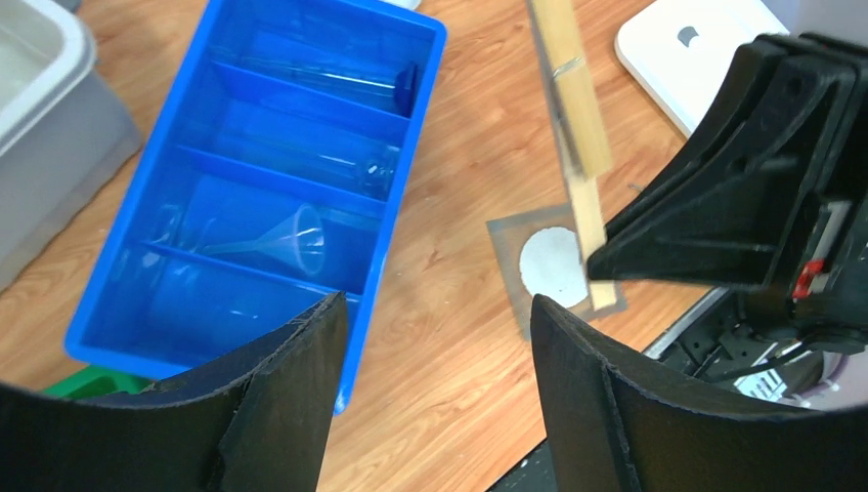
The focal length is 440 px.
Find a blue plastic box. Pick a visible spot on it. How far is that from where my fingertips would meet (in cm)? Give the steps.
Where the fingertips would meet: at (437, 302), depth ≈ 14.9 cm
Blue plastic box: at (281, 148), depth ≈ 43.1 cm
Ahead = object depth − fingertip depth = 43.1 − 14.9 = 28.2 cm
Right of the fingertips ≈ -15.5 cm
Down from the fingertips ≈ -11.7 cm
Distance = √(ahead² + right² + down²) = √(28.2² + (-15.5)² + (-11.7)²) = 34.2 cm
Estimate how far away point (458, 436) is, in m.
0.41
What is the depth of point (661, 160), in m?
0.51
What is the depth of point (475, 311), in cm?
43.8
